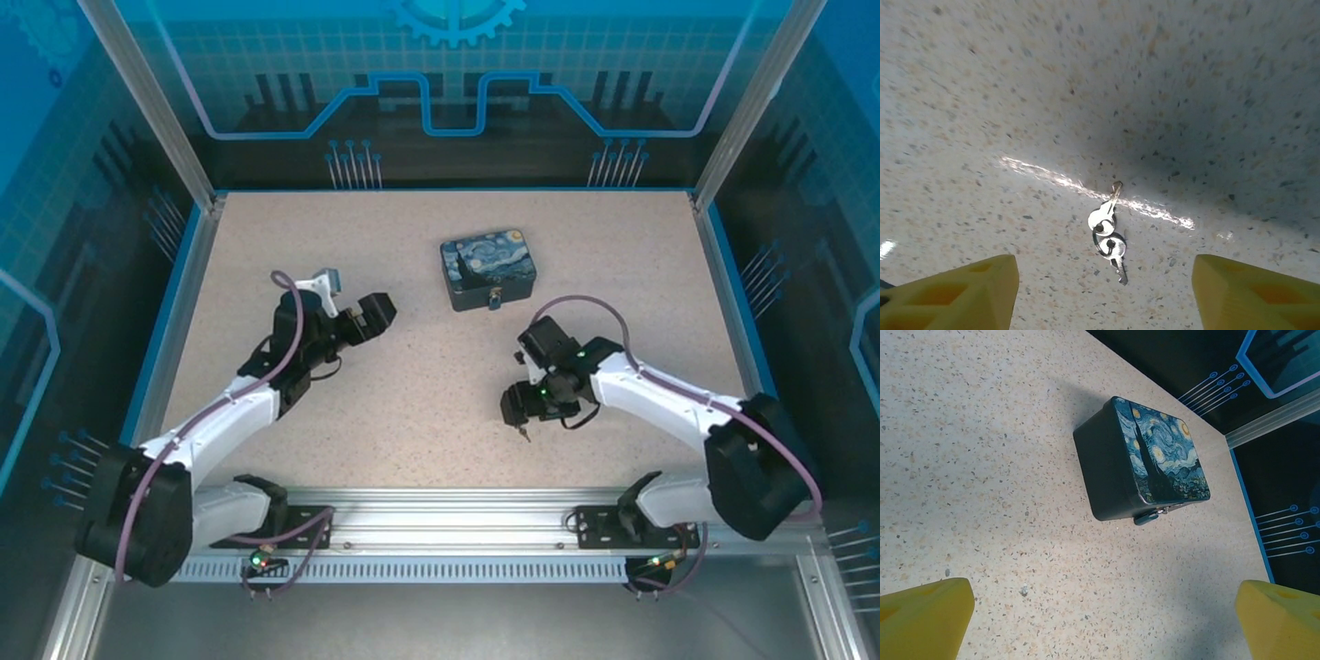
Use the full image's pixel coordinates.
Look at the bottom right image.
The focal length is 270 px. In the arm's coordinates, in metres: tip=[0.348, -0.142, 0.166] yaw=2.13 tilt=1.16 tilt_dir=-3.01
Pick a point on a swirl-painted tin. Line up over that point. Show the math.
Swirl-painted tin: pixel (1155, 460)
Going straight down, the gripper lands at: (958, 617)
Gap right in the image ≈ 0.147 m
Gap up in the image ≈ 0.171 m
Image right, in the arm's axes = (cos(yaw), sin(yaw)) = (cos(2.13), sin(2.13)) = (-0.531, 0.848)
Image up, in the arm's axes = (-sin(yaw), cos(yaw)) = (-0.848, -0.531)
Move = gap right × image right + gap up × image up = 0.147 × (-0.531, 0.848) + 0.171 × (-0.848, -0.531) = (-0.223, 0.034) m
Target = tip + move = (0.348, -0.142) + (-0.223, 0.034) = (0.125, -0.108) m
Distance to move = √((-0.223)² + 0.034²) = 0.226 m
Already lined up (within 0.02 m)? 0.226 ≥ 0.02, so no
